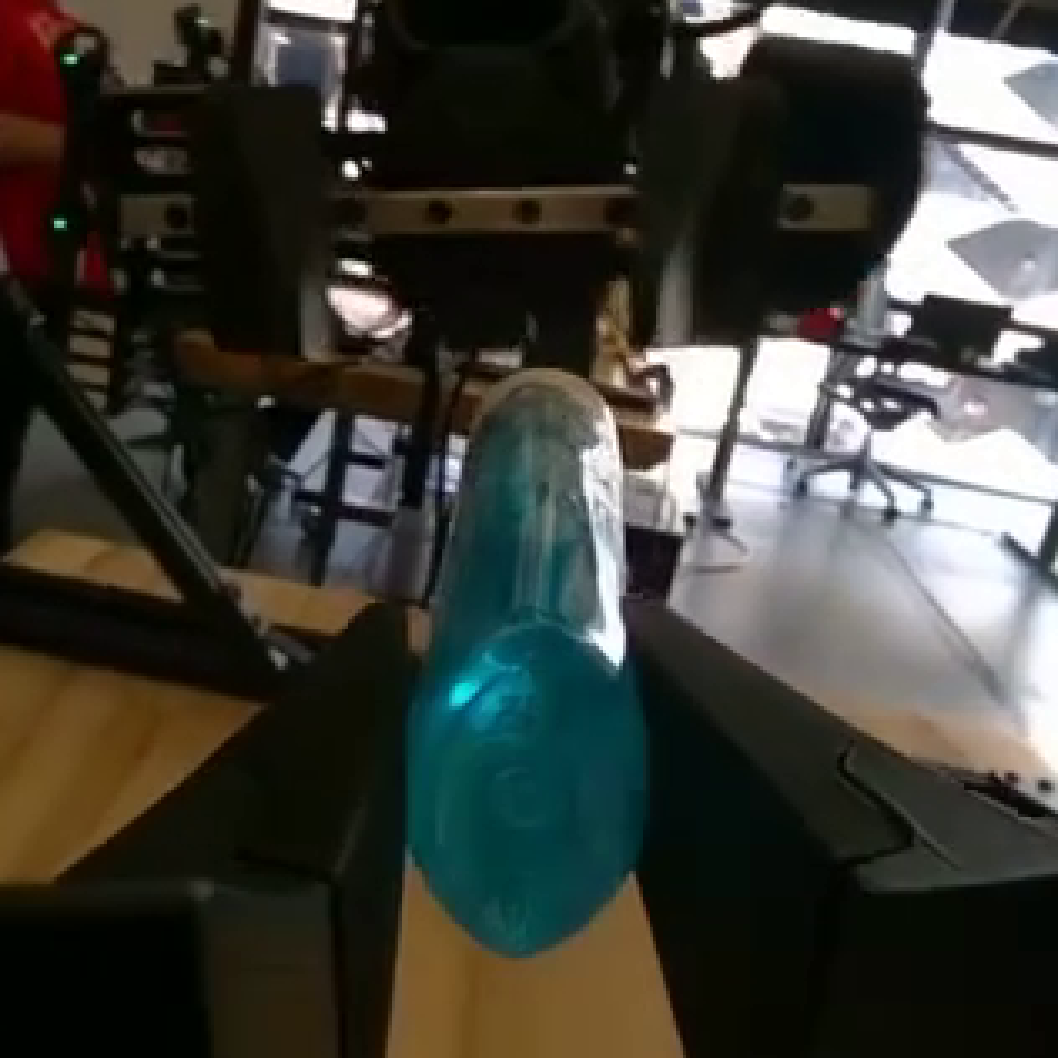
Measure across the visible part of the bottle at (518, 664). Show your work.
Real size ≈ 1.6 cm
Opposite edges: (426, 664), (624, 664)
Apparent size = 624 - 426 = 198 px
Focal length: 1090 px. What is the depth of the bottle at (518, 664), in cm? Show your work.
Depth = focal length × real size / apparent size = 1090 × 1.6 / 198 = 8.8 cm
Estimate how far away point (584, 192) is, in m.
0.243
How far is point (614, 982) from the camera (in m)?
0.471
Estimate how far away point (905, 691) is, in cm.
264.4
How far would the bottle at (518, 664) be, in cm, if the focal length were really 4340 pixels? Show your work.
Depth = focal length × real size / apparent size = 4340 × 1.6 / 198 = 35.1 cm
